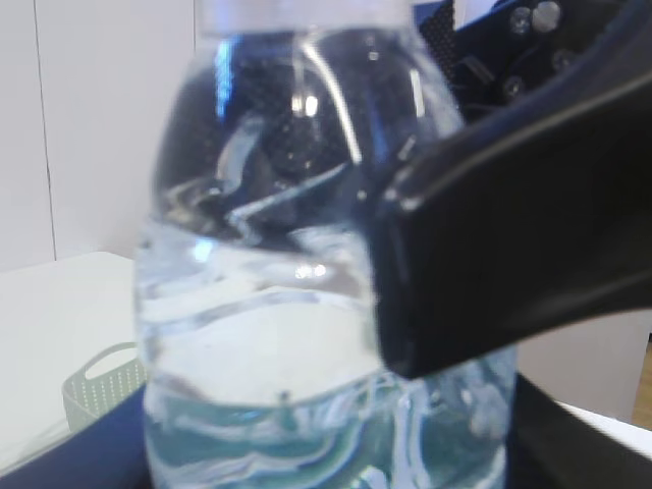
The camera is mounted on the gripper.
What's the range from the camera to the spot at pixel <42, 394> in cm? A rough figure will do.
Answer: Around 63 centimetres.
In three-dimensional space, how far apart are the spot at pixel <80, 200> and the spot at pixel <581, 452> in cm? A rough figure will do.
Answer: Around 108 centimetres.
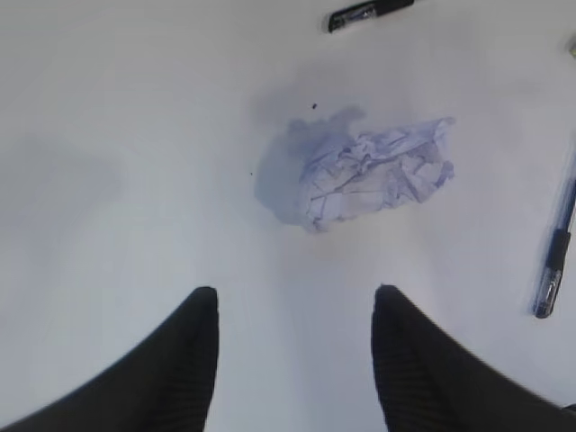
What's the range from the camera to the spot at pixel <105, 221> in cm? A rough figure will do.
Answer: Around 29 centimetres.
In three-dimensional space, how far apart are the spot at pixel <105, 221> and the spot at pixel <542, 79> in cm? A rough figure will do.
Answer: Around 34 centimetres.
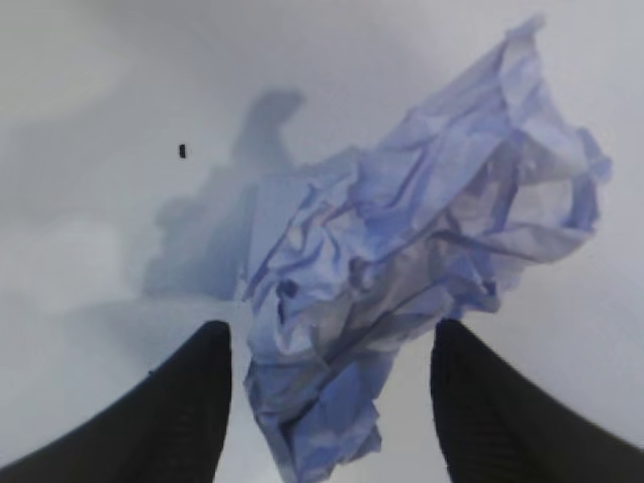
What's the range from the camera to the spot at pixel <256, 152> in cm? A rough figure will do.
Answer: Around 15 centimetres.
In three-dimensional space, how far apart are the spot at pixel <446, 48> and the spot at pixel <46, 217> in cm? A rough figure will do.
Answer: Around 13 centimetres.
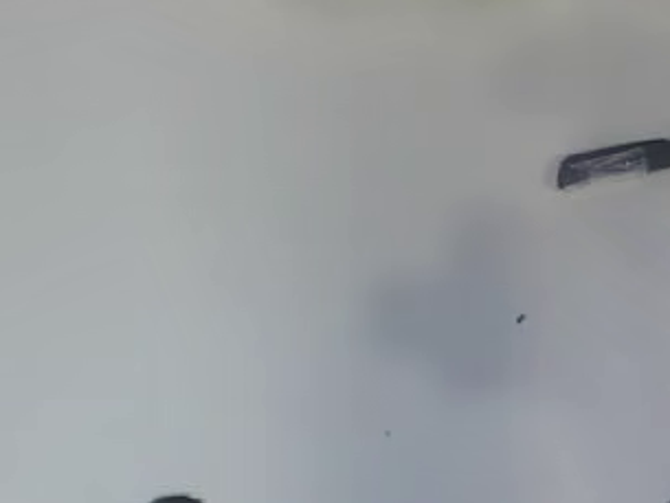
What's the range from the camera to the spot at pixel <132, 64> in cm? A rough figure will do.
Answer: Around 41 centimetres.
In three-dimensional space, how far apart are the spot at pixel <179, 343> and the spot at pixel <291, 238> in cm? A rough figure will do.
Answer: Around 6 centimetres.
